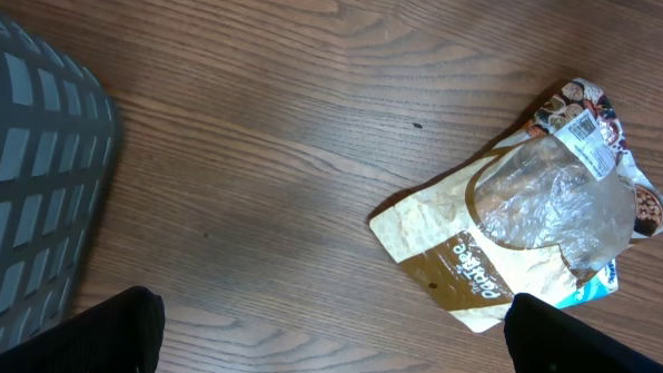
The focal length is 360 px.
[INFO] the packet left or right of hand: right
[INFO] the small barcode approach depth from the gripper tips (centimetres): 21
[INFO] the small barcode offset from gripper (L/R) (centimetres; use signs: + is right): 20
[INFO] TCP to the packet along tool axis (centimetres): 17
